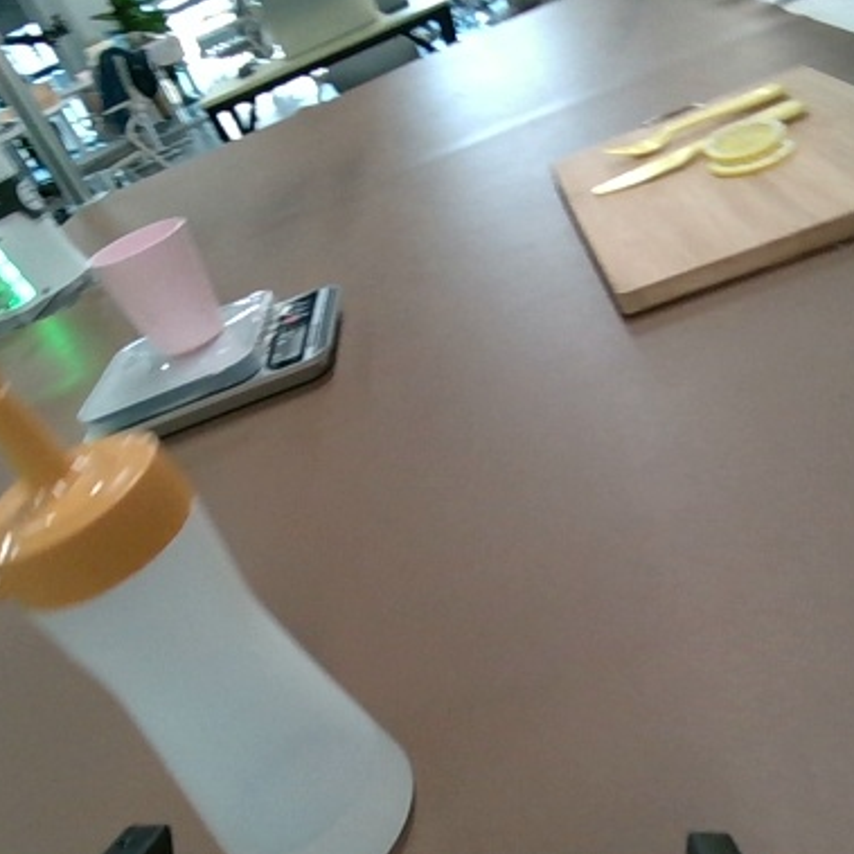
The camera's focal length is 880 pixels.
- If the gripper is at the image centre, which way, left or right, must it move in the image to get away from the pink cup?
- Right.
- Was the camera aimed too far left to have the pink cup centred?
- No.
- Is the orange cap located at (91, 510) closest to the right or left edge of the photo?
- Left.
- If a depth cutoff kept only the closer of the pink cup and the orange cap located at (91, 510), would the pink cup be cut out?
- Yes.
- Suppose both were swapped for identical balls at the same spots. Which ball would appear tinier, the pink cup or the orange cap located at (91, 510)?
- The pink cup.
